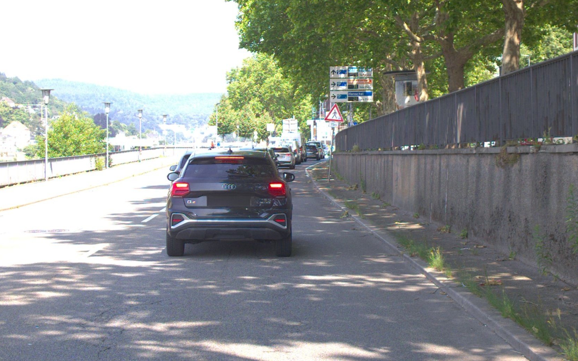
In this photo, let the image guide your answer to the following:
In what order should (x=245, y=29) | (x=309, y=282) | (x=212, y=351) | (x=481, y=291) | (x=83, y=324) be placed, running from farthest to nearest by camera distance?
(x=245, y=29), (x=309, y=282), (x=481, y=291), (x=83, y=324), (x=212, y=351)

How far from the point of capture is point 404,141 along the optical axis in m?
31.5

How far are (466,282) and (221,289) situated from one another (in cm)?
264

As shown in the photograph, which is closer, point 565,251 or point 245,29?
point 565,251

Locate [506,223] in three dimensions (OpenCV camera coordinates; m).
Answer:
(3.01, 0.60, 16.64)

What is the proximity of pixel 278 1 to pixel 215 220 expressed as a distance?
1421 inches

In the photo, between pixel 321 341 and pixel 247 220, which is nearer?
pixel 321 341

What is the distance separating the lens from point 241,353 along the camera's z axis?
30.0 ft

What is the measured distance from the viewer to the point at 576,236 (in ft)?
41.5

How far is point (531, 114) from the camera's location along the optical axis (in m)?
15.9

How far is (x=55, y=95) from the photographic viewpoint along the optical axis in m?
54.5

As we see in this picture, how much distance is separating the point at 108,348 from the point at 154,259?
719 cm

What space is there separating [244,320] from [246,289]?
222 centimetres

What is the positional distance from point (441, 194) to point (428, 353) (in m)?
14.0

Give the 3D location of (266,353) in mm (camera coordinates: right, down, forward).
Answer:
(-172, 1291, 9020)

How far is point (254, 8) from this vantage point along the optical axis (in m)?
53.6

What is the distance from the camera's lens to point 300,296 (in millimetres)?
12583

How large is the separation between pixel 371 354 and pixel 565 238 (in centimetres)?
490

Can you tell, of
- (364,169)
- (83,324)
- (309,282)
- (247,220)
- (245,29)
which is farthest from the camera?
(245,29)

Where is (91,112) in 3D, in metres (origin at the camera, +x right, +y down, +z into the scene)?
(-12.07, -4.12, 73.07)

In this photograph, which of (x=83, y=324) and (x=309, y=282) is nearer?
(x=83, y=324)

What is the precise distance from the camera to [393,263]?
1632 cm

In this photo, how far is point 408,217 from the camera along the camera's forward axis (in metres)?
24.9
